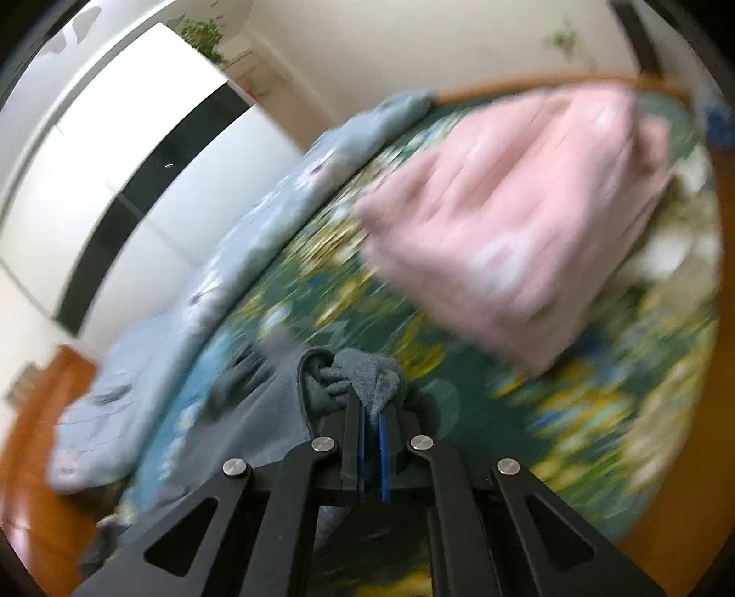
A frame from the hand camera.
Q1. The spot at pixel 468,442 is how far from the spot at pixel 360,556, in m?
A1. 0.106

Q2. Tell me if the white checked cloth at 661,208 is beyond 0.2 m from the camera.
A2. Not in the image.

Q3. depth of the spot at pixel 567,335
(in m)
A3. 0.124

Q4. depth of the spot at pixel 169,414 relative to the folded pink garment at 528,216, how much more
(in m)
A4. 0.488

